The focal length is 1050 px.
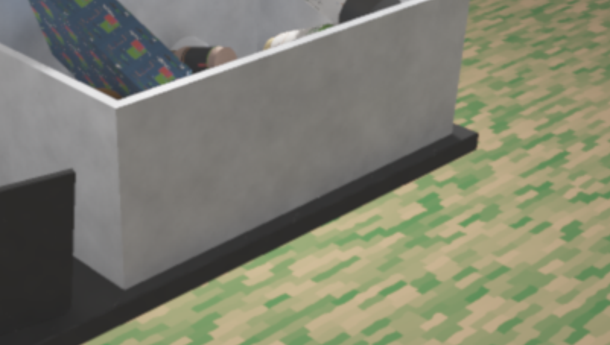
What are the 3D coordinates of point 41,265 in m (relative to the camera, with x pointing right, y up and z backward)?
(-0.264, -0.093, -1.034)

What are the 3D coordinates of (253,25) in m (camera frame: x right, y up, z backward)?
(-0.085, 0.240, -1.728)

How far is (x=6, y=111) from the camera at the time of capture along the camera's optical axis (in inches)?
47.45

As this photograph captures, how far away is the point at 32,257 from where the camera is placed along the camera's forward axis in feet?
3.347

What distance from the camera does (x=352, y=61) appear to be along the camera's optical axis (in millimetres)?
1307

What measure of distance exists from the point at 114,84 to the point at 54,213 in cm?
27.6

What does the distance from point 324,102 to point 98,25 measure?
290mm

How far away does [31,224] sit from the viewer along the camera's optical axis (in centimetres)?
99.2

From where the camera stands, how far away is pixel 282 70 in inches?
47.84

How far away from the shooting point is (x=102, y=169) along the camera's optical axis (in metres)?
1.099

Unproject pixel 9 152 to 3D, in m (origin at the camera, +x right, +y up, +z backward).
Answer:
(-0.351, 0.024, -1.232)

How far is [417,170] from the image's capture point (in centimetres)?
146.5

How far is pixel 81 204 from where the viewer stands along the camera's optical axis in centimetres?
115.4

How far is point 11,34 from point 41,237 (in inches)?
18.41

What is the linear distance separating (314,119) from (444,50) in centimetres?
25.8

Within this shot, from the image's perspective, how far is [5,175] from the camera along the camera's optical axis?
1.259 meters
